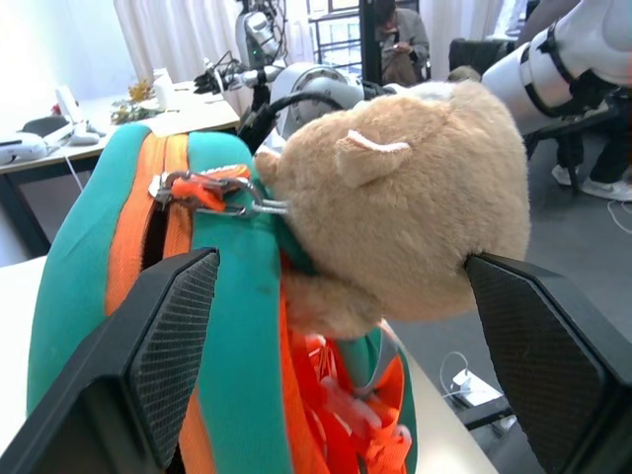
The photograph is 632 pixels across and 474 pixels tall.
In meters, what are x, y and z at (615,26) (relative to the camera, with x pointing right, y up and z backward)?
(0.203, 0.144, -0.260)

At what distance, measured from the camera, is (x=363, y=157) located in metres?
0.11

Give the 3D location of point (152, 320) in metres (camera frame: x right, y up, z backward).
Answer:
(-0.028, -0.014, -0.066)

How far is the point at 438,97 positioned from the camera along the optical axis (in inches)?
4.76

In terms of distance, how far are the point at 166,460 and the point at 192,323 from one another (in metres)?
0.03

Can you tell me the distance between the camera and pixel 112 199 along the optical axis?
0.446 ft

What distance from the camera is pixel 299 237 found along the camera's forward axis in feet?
0.46

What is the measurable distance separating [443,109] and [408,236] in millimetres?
40

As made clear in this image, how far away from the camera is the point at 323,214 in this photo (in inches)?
5.06

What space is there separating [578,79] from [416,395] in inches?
11.57

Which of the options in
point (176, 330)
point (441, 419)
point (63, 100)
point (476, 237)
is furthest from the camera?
point (63, 100)

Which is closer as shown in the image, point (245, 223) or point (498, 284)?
point (498, 284)

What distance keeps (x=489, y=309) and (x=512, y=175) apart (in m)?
0.04

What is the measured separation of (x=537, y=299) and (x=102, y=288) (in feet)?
0.36

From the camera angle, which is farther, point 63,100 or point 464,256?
point 63,100

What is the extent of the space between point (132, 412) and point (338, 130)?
9.7cm

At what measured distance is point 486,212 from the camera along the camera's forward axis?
4.28 inches

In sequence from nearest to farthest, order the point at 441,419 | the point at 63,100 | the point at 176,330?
the point at 176,330 → the point at 441,419 → the point at 63,100

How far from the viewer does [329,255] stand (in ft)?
0.44

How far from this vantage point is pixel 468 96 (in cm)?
12.0

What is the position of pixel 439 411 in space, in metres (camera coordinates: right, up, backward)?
(0.107, -0.149, -0.335)

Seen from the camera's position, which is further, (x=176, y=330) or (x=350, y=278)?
(x=350, y=278)

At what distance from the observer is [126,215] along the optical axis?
0.426 feet
